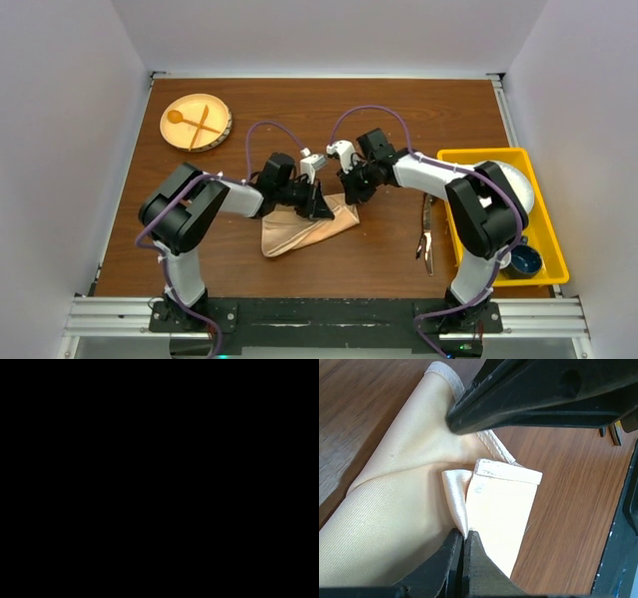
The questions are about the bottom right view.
Roughly how far is the spot at pixel column 388, row 529 from the napkin at column 406, row 503 in the actual scene? 1.5cm
Roughly how far is the spot at pixel column 529, row 400 from the spot at pixel column 599, row 496 in the actual scene? 25.0cm
Roughly how far is the spot at pixel column 478, row 557 from the spot at pixel column 372, row 578 in the actual scene? 5.1cm
Roughly how far is the spot at pixel column 324, row 360 from the spot at pixel column 600, row 370 in the actual scene? 10.4cm
How far back from the lens is the spot at pixel column 372, row 578? 11.7cm
